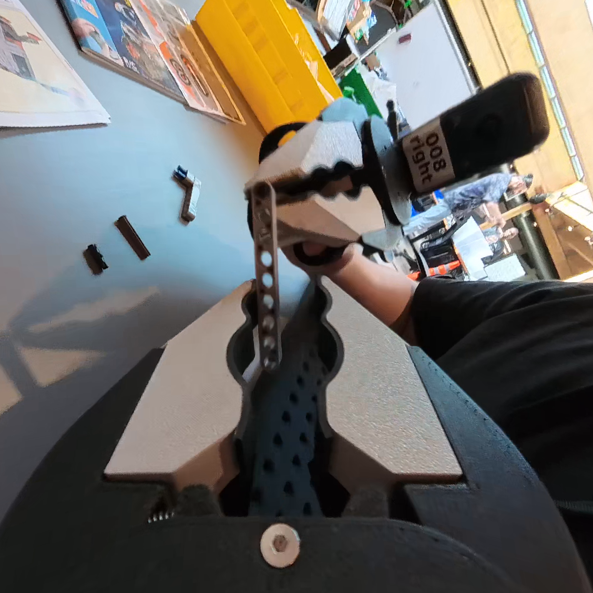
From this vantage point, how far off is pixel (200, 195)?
0.324 m
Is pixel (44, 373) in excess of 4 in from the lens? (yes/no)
yes
